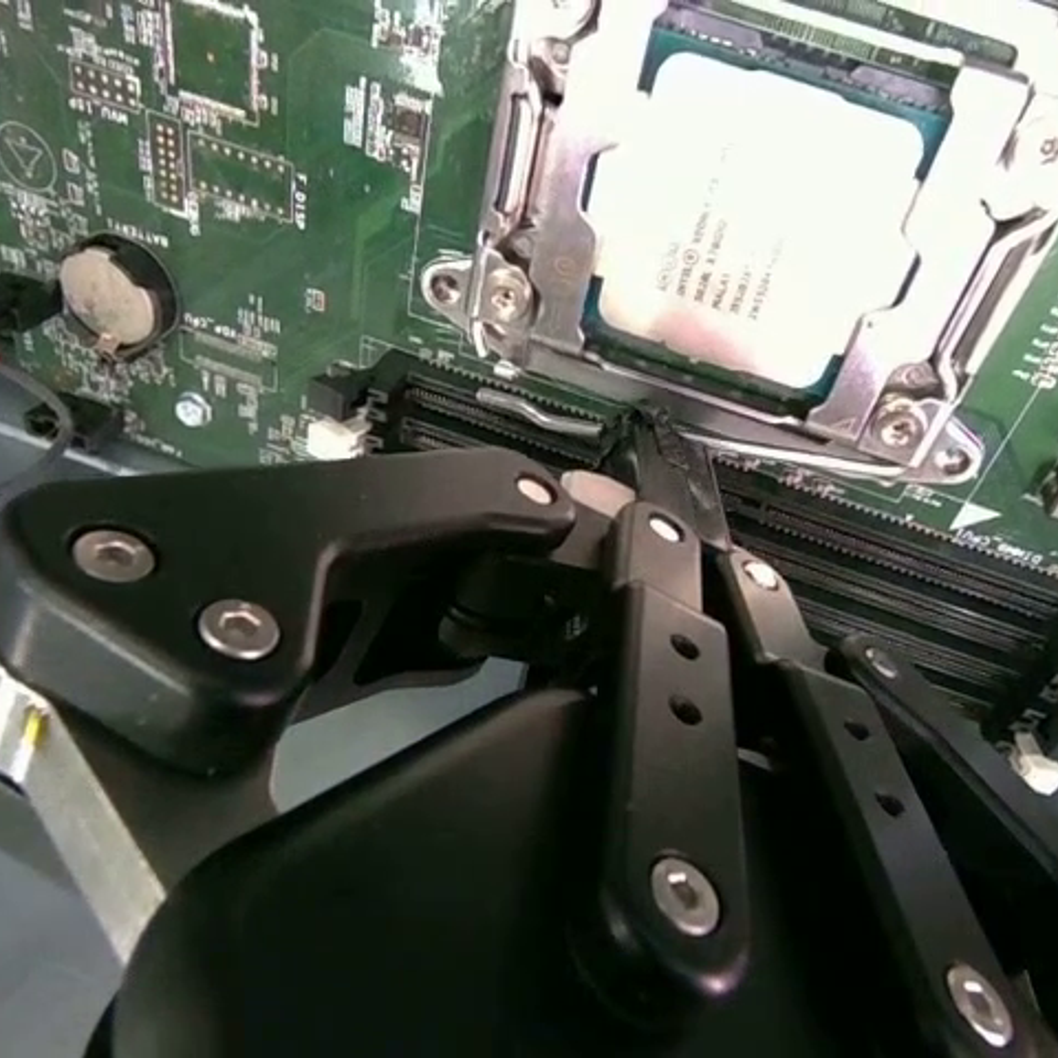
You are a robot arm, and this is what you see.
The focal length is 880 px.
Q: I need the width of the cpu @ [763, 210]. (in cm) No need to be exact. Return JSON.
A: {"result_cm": 5}
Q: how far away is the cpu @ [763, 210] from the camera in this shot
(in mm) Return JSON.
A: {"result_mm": 130}
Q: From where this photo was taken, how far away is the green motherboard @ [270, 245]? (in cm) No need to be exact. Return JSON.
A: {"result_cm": 16}
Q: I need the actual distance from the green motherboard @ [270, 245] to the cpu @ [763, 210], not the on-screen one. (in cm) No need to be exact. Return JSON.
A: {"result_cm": 9}
